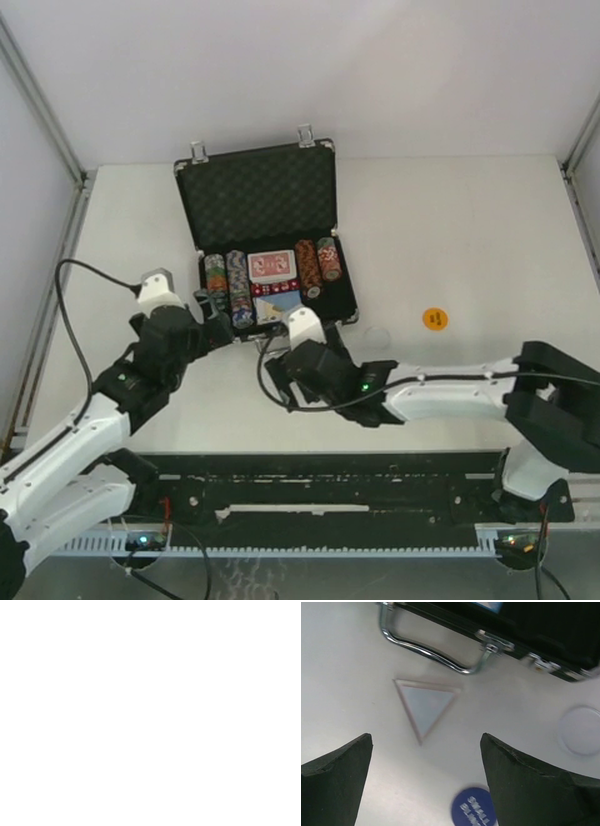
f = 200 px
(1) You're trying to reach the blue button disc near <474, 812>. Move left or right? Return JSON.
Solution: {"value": "right"}
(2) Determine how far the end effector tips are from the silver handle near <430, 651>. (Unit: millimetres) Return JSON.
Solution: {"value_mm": 93}
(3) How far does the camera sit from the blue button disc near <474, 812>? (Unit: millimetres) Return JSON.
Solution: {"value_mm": 199}
